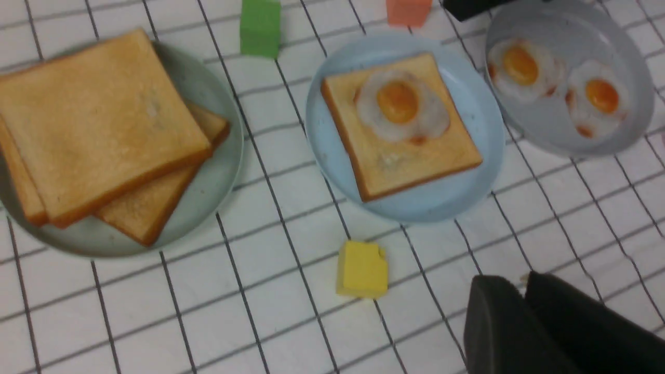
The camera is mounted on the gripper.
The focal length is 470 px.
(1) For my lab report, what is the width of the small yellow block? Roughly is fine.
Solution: about 0.04 m
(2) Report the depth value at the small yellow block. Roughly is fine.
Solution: about 0.35 m
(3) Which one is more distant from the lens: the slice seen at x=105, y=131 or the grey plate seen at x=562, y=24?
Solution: the grey plate
